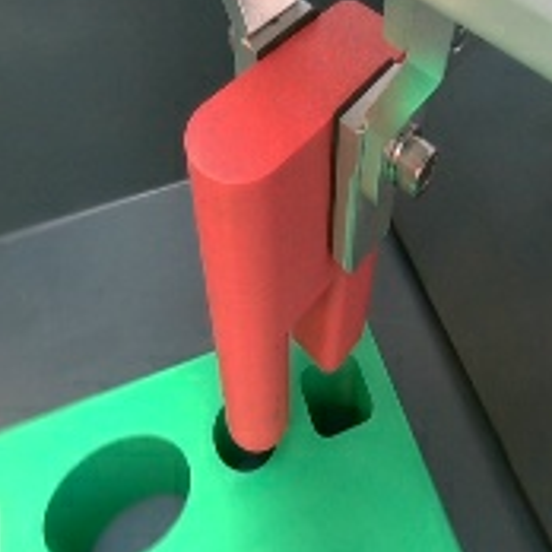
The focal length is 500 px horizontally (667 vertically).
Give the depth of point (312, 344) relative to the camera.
6.8 inches.

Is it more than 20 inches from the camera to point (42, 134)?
No.

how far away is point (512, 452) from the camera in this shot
9.2 inches.

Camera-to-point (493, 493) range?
9.3 inches.

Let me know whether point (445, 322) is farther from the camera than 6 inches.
Yes.

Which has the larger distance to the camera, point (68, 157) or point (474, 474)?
Point (68, 157).

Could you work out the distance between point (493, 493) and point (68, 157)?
11.2 inches.

